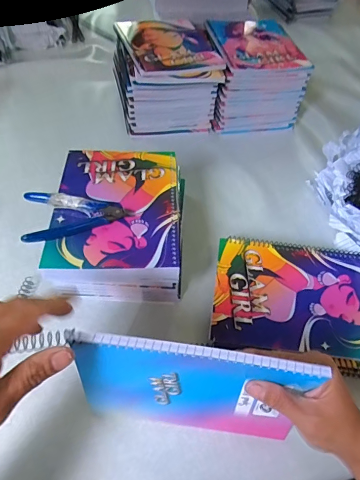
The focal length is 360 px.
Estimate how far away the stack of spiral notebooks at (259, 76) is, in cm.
71.5
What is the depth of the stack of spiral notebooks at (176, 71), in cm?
69.1
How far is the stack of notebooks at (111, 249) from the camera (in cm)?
47.2
